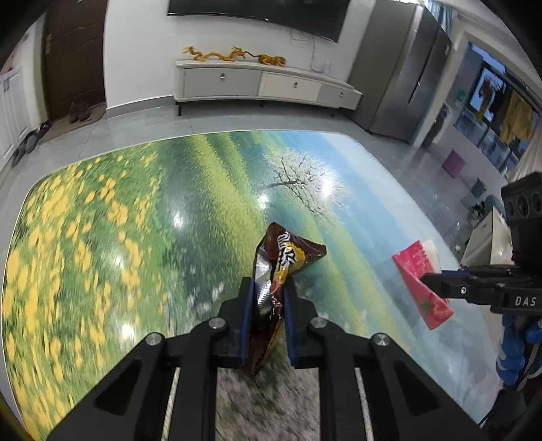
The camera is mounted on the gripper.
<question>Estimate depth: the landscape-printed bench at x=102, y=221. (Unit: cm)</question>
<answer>I'd say 15.2 cm.</answer>
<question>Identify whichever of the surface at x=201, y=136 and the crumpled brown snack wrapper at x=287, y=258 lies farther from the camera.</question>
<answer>Farther: the surface at x=201, y=136</answer>
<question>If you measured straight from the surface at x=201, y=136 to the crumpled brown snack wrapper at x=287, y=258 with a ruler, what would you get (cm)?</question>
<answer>My estimate is 23.1 cm.</answer>
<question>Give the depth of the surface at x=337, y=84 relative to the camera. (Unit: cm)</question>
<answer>Roughly 160.6 cm.</answer>
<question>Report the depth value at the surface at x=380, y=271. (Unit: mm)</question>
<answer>I'd estimate 183 mm.</answer>
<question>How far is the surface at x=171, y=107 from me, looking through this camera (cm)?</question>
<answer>Approximately 138.2 cm.</answer>
